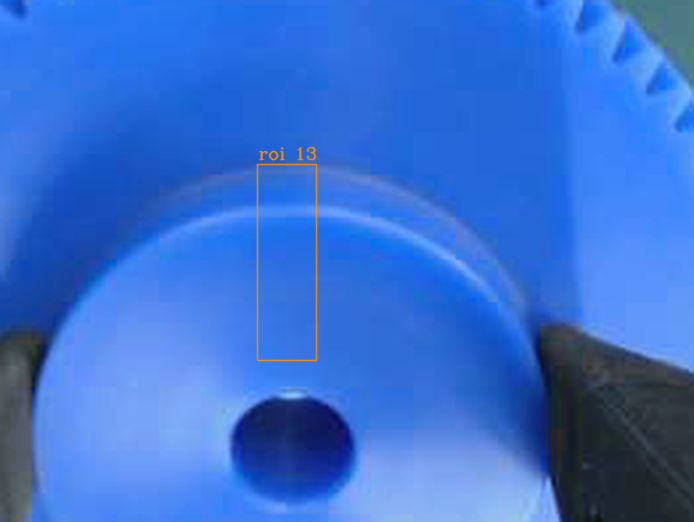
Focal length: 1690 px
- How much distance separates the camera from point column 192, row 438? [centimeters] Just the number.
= 16.1
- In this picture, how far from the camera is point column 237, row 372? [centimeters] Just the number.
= 15.9
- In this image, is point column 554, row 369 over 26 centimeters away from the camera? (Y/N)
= N
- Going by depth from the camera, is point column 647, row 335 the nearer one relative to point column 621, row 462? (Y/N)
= N
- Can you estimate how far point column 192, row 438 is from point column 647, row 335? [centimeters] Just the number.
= 5.0
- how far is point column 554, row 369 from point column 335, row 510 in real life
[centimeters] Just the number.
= 2.6
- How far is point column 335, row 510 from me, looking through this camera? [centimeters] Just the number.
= 16.4
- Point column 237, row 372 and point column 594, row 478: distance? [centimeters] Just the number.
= 3.6
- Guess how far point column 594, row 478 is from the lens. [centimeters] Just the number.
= 14.4
